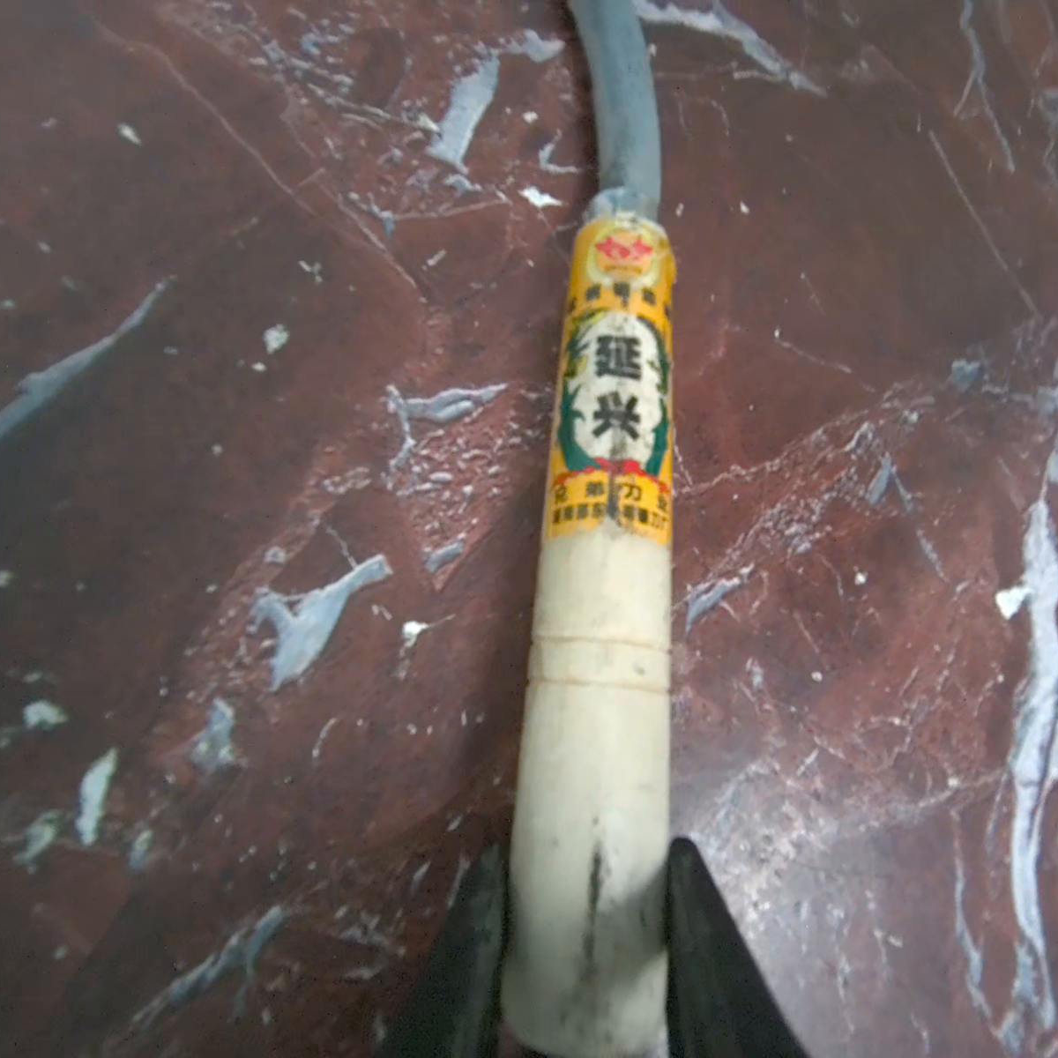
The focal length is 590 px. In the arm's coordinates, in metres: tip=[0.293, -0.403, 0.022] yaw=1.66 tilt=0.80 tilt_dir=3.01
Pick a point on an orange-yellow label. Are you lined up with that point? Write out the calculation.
Orange-yellow label: pixel (610, 385)
Going straight down, the gripper lands at: (584, 863)
Gap right in the image ≈ 0.002 m
Gap up in the image ≈ 0.073 m
Image right, in the arm's axes = (cos(yaw), sin(yaw)) = (cos(1.66), sin(1.66)) = (-0.089, 0.996)
Image up, in the arm's axes = (-sin(yaw), cos(yaw)) = (-0.996, -0.089)
Move = gap right × image right + gap up × image up = 0.002 × (-0.089, 0.996) + 0.073 × (-0.996, -0.089) = (-0.073, -0.005) m
Target = tip + move = (0.293, -0.403) + (-0.073, -0.005) = (0.220, -0.408) m
Length of the move = √((-0.073)² + (-0.005)²) = 0.073 m
Lined up (within 0.02 m)? 0.073 ≥ 0.02, so no
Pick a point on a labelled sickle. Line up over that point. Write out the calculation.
Labelled sickle: pixel (592, 698)
Going straight down, the gripper lands at: (584, 863)
Gap right in the image ≈ -0.002 m
Gap up in the image ≈ 0.023 m
Image right, in the arm's axes = (cos(yaw), sin(yaw)) = (cos(1.66), sin(1.66)) = (-0.089, 0.996)
Image up, in the arm's axes = (-sin(yaw), cos(yaw)) = (-0.996, -0.089)
Move = gap right × image right + gap up × image up = -0.002 × (-0.089, 0.996) + 0.023 × (-0.996, -0.089) = (-0.023, -0.004) m
Target = tip + move = (0.293, -0.403) + (-0.023, -0.004) = (0.270, -0.407) m
Length of the move = √((-0.023)² + (-0.004)²) = 0.023 m
Lined up before the move (within 0.02 m)? 0.023 ≥ 0.02, so no
